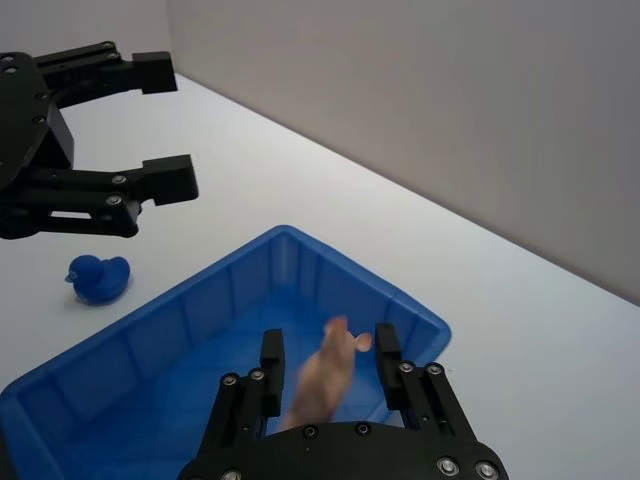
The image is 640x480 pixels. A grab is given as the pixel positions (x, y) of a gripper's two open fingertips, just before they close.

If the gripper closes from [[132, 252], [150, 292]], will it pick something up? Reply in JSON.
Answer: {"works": false, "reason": "slips"}

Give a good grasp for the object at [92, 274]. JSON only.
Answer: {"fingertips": [[52, 300], [147, 264]]}

